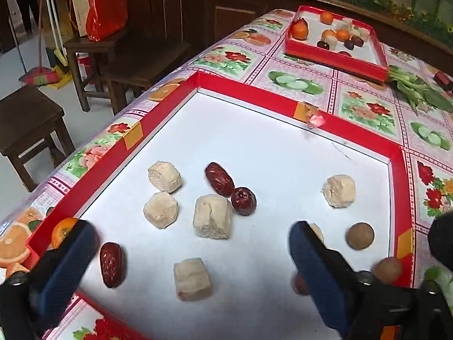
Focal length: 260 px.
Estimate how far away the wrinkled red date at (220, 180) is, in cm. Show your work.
Actual span ≈ 2.6 cm
Endpoints: (207, 165), (231, 193)
Apparent span = √((231 - 207)² + (193 - 165)²) = 37 px
Distance from the camera = focal length · actual span / apparent span = 260 · 2.6 / 37 = 18.3 cm
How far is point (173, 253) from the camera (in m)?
0.155
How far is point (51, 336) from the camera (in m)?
0.109
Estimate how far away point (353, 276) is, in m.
0.065
